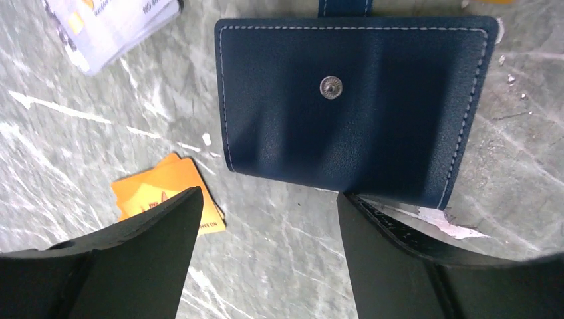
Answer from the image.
To guard the thin orange-gold card located at <141, 191> against a sideways collision with the wallet, on which side of the thin orange-gold card located at <141, 191> should a bumper go, right or left?
right
Does a band rising from the image's bottom edge touch the thin orange-gold card located at <141, 191> before it touches the wallet?
yes
Which would survive longer if the image were gradually cropped from the right: the thin orange-gold card located at <141, 191> or the wallet?
the thin orange-gold card
If a loop walks image rows from top to bottom, which of the thin orange-gold card located at <141, 191> or the wallet does it hit first?
the wallet
If a depth map placed the thin orange-gold card located at <141, 191> at the distance where the wallet really is, would the mapped distance for the thin orange-gold card located at <141, 191> be too high or too low?
too low
A robot ignoring depth compares the image sizes of the thin orange-gold card located at <141, 191> and the wallet. Would it overestimate or underestimate the true size of the thin orange-gold card located at <141, 191> relative to the wallet?
underestimate
